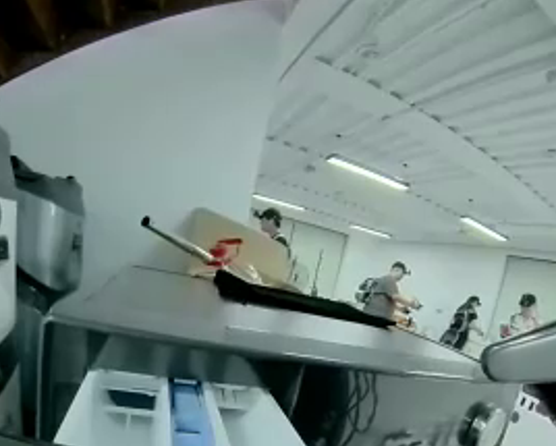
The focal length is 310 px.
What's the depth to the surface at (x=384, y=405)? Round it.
10 in
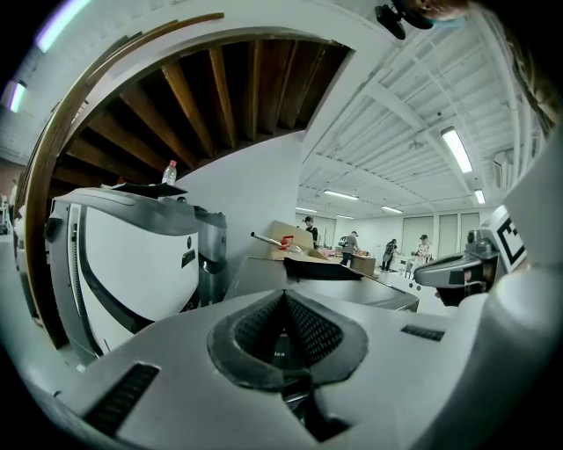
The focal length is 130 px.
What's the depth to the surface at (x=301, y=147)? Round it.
66 in
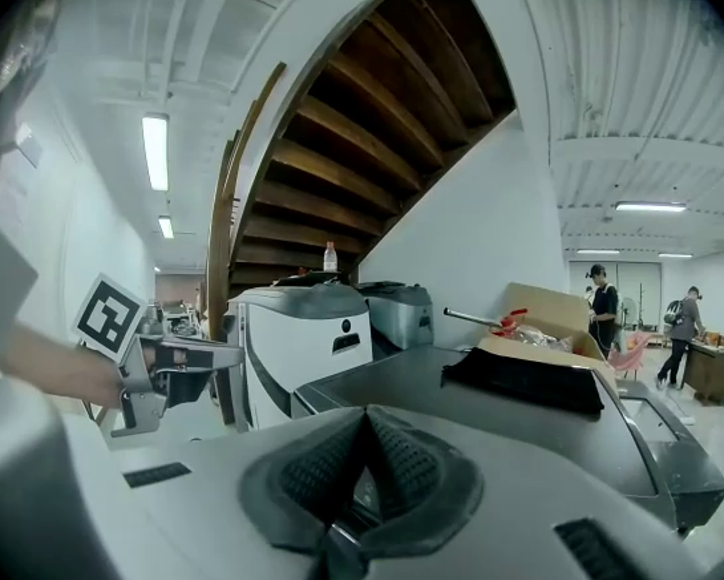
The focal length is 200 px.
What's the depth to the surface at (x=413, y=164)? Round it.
56 in
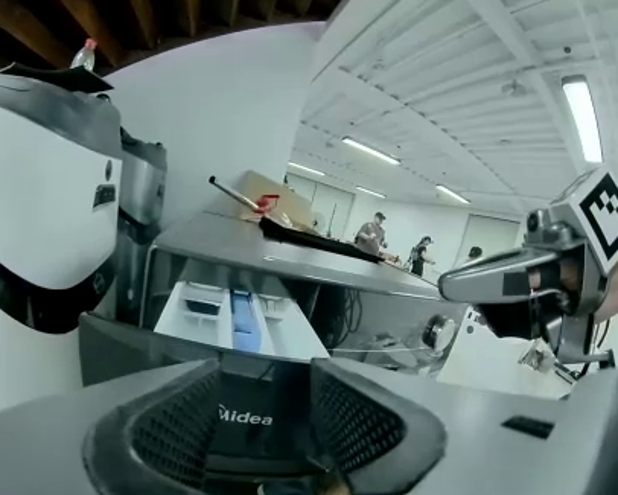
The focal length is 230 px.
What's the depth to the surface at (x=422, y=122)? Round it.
107 in
